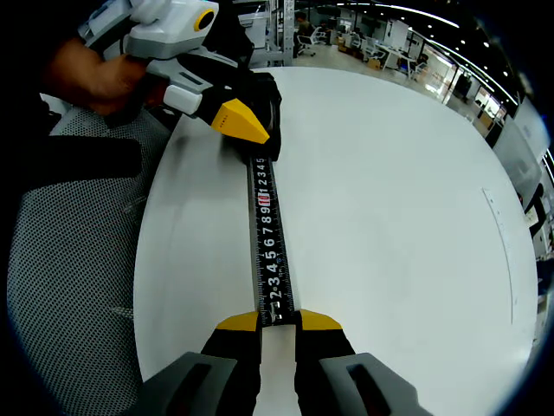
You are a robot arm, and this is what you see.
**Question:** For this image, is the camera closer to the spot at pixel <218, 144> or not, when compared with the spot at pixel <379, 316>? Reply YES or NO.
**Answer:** NO.

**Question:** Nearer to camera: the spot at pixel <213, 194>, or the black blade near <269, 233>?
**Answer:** The black blade near <269, 233>.

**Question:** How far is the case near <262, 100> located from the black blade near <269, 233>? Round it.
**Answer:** 13 cm.

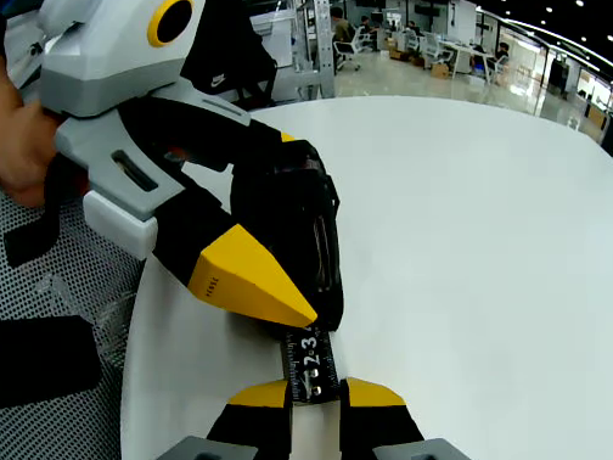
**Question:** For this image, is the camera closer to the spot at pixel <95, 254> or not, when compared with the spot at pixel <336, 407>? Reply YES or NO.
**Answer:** NO.

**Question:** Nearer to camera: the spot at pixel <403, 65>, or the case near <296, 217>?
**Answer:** The case near <296, 217>.

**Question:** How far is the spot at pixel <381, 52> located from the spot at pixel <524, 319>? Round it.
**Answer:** 532 cm.

